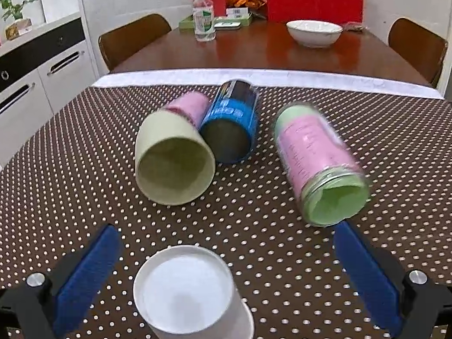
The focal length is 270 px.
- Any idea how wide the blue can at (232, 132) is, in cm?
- 6.6 cm.
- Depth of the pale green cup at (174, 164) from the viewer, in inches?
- 12.0 in.
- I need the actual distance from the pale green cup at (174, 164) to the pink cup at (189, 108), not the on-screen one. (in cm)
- 7.4 cm.
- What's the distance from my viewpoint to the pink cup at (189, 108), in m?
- 0.329 m.
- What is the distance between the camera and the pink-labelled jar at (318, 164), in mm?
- 223 mm.
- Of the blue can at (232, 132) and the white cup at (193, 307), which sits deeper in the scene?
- The blue can.
